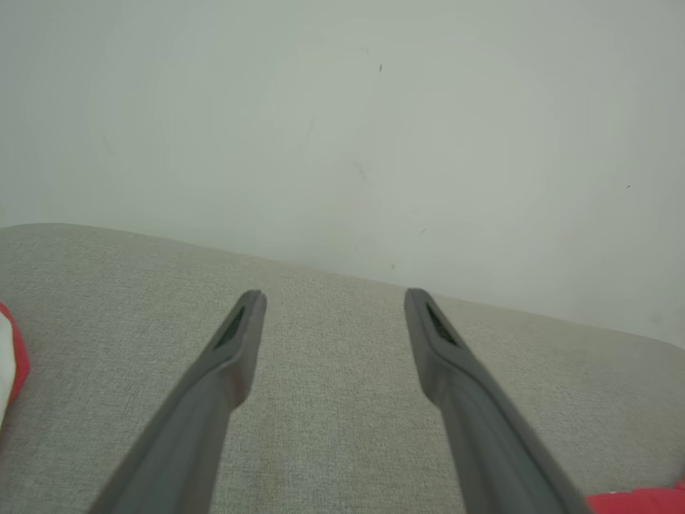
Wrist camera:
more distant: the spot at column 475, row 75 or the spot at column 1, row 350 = the spot at column 475, row 75
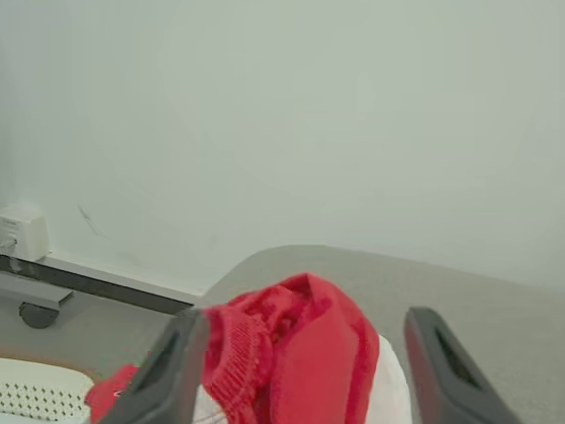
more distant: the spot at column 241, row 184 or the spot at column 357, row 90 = the spot at column 241, row 184
